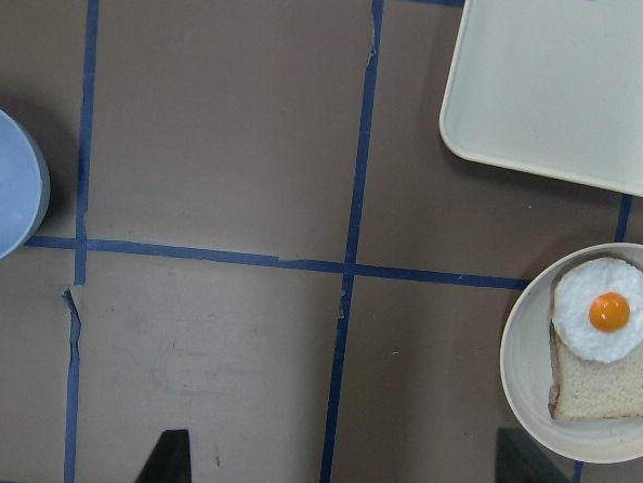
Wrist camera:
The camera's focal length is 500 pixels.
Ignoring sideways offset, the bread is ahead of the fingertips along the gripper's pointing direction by 28.1 cm.
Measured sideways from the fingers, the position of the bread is 24.8 cm right.
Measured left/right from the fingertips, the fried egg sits 24.4 cm right.
